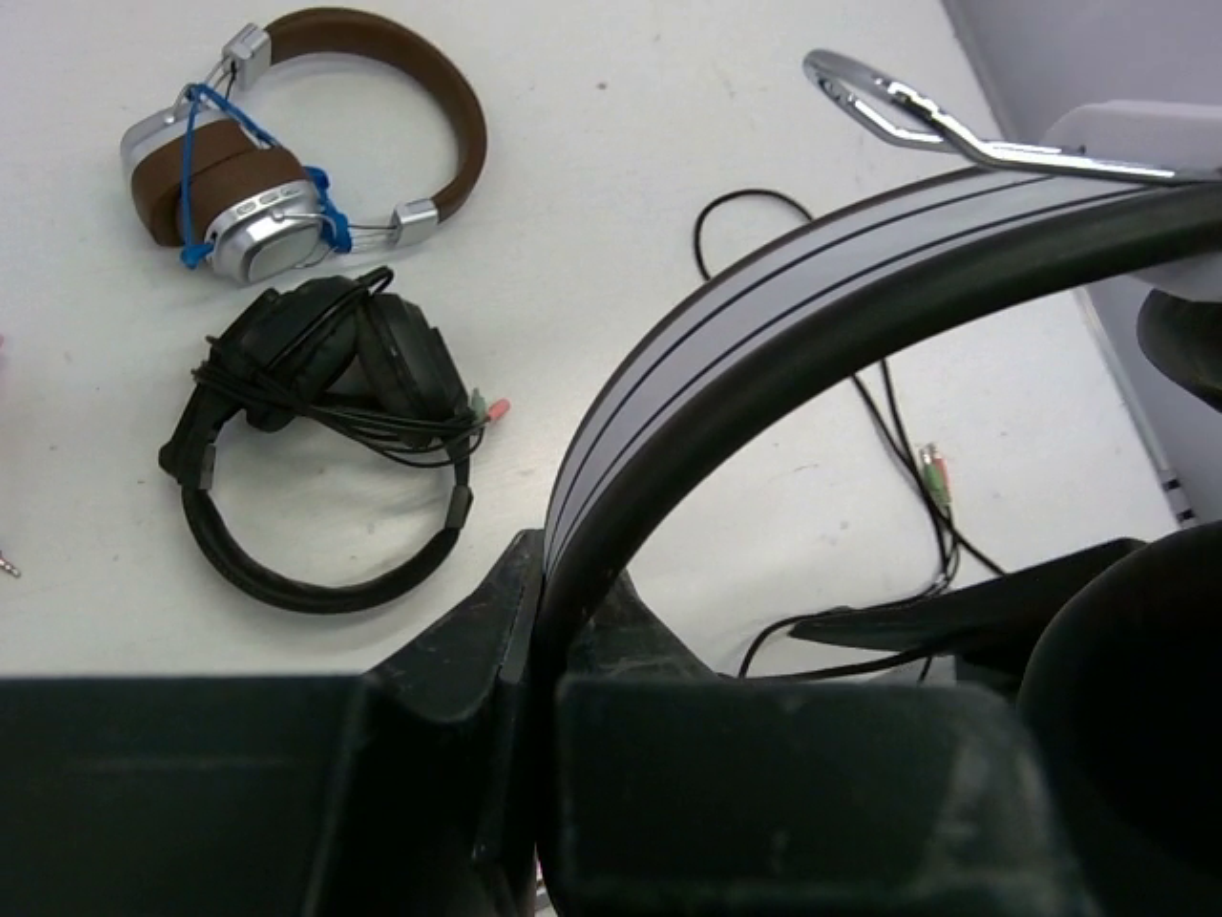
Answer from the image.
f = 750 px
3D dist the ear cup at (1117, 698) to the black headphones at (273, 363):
36.6 centimeters
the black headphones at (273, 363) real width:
16.1 centimeters
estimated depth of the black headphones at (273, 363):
37.7 centimeters
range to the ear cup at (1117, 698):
15.4 centimeters
